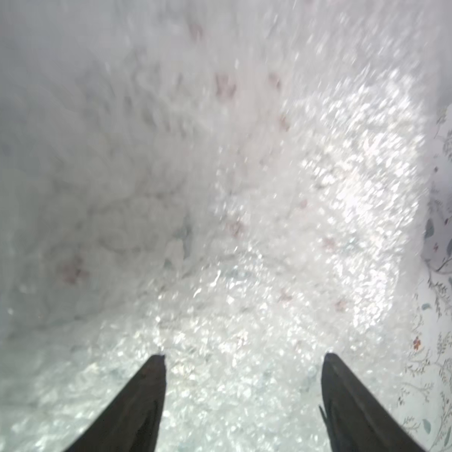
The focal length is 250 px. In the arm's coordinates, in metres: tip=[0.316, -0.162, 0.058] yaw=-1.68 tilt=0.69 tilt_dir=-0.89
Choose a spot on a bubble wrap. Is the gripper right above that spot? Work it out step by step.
Bubble wrap: pixel (205, 140)
Where the gripper would land: (207, 323)
Gap right in the image ~ -0.001 m
Gap up in the image ~ 0.092 m
Image right, in the arm's axes = (cos(yaw), sin(yaw)) = (cos(-1.68), sin(-1.68)) = (-0.109, -0.994)
Image up, in the arm's axes = (-sin(yaw), cos(yaw)) = (0.994, -0.109)
Move = gap right * image right + gap up * image up = -0.001 * (-0.109, -0.994) + 0.092 * (0.994, -0.109) = (0.092, -0.009) m
New position = tip + move = (0.316, -0.162) + (0.092, -0.009) = (0.408, -0.171) m
Distance to move = sqrt(0.092**2 + (-0.009)**2) = 0.092 m
Lined up (within 0.02 m)? 0.092 >= 0.02, so no
